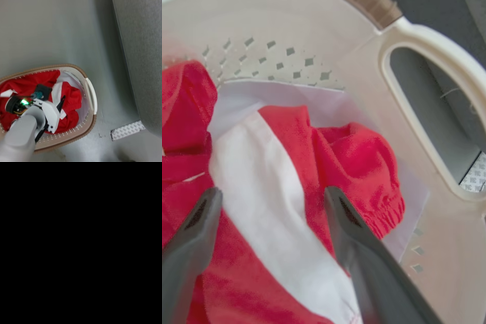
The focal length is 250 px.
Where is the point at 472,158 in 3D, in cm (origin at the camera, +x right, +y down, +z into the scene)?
(17.2, -0.4, 33.7)

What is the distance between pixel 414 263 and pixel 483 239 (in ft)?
0.15

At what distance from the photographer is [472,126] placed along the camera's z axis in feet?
1.04

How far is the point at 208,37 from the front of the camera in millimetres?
126

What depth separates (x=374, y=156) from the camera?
0.15 meters

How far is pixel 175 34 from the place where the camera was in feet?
0.36

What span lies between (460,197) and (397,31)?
9.6 cm

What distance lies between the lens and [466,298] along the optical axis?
0.15m

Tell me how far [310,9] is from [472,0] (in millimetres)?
175

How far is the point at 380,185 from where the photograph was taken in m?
0.14

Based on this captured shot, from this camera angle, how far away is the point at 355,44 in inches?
5.35

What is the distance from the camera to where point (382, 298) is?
2.60 inches

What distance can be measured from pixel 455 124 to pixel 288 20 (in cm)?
26.8

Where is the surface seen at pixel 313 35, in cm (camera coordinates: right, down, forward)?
(-0.6, -6.6, 13.7)

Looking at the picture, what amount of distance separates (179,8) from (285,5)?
49 millimetres

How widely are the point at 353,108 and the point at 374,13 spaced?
0.05 m

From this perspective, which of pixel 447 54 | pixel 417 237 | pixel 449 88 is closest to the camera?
pixel 447 54

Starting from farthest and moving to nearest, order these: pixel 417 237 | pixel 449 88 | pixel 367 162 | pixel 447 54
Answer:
pixel 449 88, pixel 417 237, pixel 367 162, pixel 447 54

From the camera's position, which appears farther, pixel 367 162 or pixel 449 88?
pixel 449 88

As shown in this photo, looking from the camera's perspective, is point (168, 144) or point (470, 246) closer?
point (168, 144)

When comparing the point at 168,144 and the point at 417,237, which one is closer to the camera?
the point at 168,144

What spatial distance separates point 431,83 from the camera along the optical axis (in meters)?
0.32

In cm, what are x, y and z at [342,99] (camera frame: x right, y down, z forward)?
(1.0, -3.8, 16.1)
